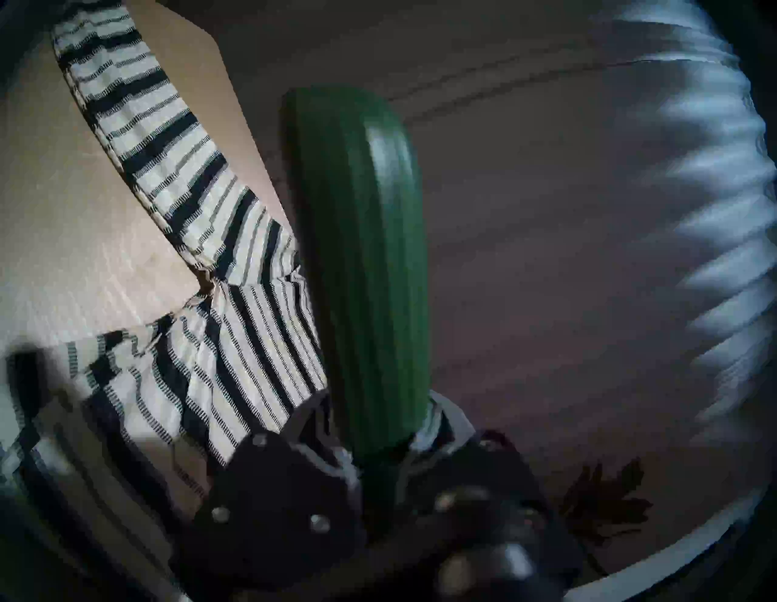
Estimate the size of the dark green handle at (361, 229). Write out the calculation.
Physical size ≈ 9.1 cm
Endpoints: (338, 86), (397, 445)
Apparent size = √((397 - 338)² + (445 - 86)²) = 364 px
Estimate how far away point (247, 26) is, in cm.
80.3
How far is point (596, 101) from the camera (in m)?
0.826
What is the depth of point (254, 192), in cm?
37.4
